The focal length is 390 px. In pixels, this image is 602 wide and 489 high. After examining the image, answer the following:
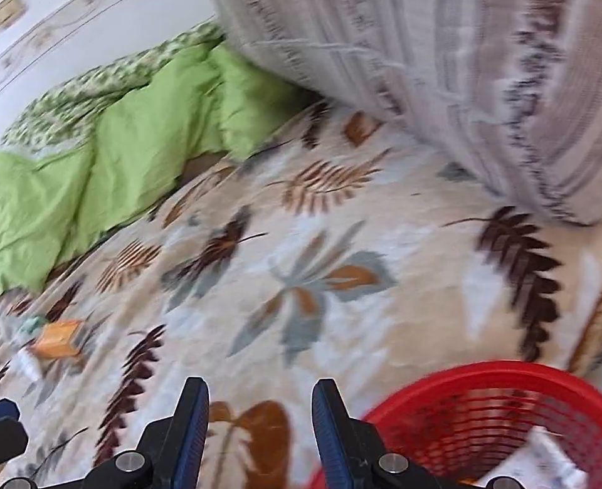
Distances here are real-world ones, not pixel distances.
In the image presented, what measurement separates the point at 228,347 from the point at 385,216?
0.661 ft

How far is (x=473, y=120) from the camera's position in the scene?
0.267 meters

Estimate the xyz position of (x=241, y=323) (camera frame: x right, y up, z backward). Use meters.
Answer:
(-0.056, -0.074, -0.353)

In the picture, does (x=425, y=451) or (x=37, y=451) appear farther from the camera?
(x=37, y=451)

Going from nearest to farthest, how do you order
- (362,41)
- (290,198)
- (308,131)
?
(362,41) < (290,198) < (308,131)

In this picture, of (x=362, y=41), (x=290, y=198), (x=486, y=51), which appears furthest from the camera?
(x=290, y=198)

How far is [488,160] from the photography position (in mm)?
296

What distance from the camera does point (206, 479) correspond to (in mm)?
237

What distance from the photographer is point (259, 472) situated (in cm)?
23.4

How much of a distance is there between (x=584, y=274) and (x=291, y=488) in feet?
0.923

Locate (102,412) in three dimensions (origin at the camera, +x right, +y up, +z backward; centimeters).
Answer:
(-19.7, -16.6, -32.1)

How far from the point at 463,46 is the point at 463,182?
0.548 ft

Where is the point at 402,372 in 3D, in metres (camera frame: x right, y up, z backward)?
(0.072, -0.087, -0.251)

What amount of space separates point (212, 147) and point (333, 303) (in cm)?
59.6

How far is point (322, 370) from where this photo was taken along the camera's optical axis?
0.276 m

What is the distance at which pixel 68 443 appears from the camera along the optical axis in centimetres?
30.2

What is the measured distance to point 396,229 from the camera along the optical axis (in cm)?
36.3

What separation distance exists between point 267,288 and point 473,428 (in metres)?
0.235

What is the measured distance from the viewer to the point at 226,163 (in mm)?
766

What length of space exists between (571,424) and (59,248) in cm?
87.9

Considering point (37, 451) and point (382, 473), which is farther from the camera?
point (37, 451)

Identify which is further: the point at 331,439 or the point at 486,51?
the point at 486,51

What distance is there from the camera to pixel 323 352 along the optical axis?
0.287m
